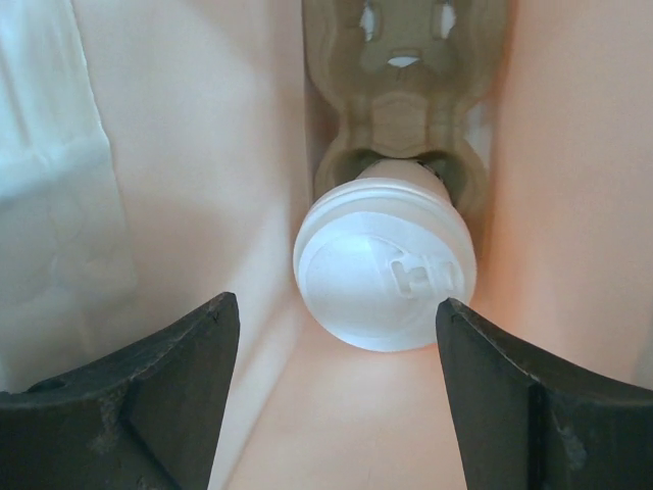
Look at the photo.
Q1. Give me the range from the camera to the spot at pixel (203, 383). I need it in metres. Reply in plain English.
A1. 0.11 metres or so.

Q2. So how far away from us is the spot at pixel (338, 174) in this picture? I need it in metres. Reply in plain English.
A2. Looks like 0.24 metres.

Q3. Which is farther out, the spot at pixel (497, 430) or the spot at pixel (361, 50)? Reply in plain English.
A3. The spot at pixel (361, 50) is more distant.

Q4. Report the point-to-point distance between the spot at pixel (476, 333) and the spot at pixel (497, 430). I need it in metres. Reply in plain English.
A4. They're about 0.02 metres apart.

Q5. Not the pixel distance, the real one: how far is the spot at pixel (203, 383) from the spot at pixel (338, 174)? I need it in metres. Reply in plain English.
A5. My estimate is 0.16 metres.

